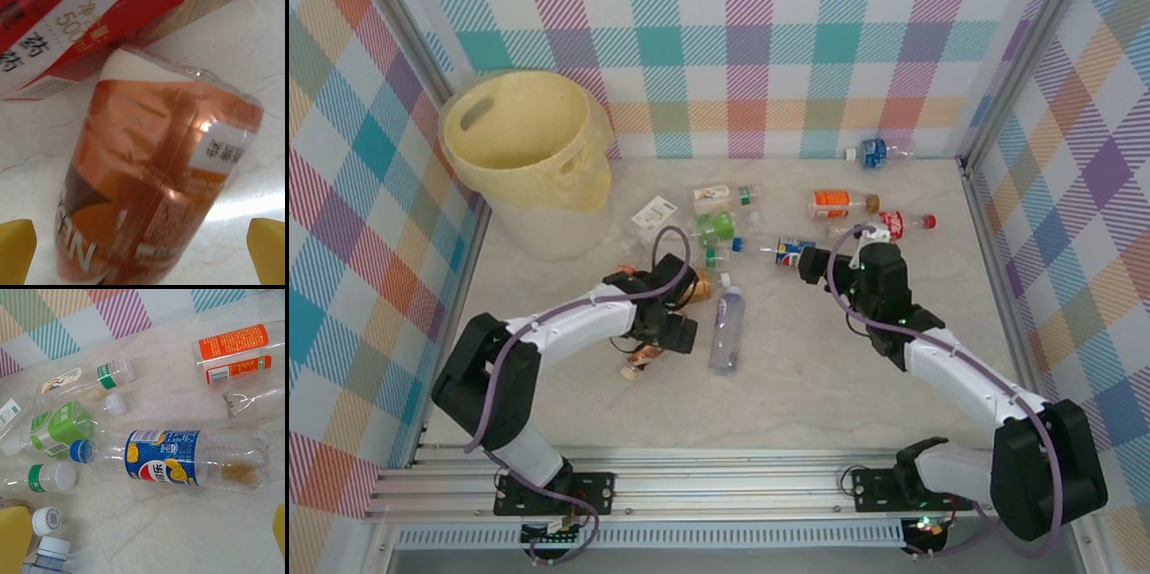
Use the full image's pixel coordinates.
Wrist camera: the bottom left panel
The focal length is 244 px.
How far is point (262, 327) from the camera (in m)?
0.28
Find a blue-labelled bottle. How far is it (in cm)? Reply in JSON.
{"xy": [166, 456], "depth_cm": 23.8}
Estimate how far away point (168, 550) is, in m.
0.24
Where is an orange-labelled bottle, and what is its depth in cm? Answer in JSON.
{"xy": [234, 348], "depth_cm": 28.1}
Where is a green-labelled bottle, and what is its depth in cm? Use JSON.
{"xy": [61, 425], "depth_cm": 33.6}
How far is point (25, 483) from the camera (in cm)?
32.0
